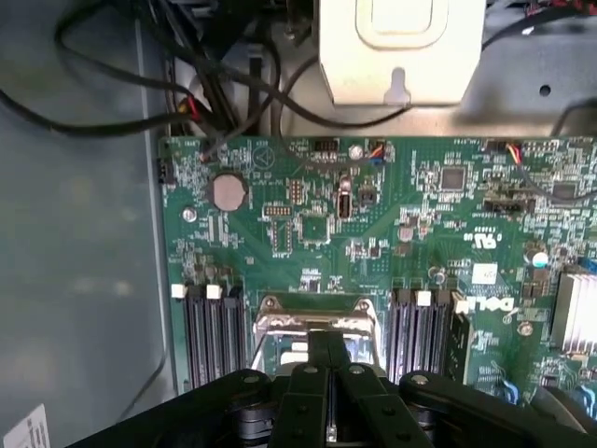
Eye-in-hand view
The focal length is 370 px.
Query: Give the depth of point column 145, row 192 relative to the camera. I need it in cm. Return JSON.
Result: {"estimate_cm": 20.0}
Query: Please tell me whether point column 543, row 433 or point column 448, row 292 is farther from the camera. Return JSON.
Result: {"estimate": "point column 448, row 292"}
Query: Point column 337, row 378 and point column 513, row 240: which is further from the camera? Return JSON.
Result: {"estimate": "point column 513, row 240"}
Query: Say the depth of point column 423, row 358. I need it in cm. Return JSON.
Result: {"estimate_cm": 21.7}
Query: i need the depth for point column 308, row 34
I need it in cm. Return JSON.
Result: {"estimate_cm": 19.8}
Query: Tell me how far it is between point column 337, row 378 and point column 423, row 358. I need it in cm. Return JSON.
Result: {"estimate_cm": 13.0}
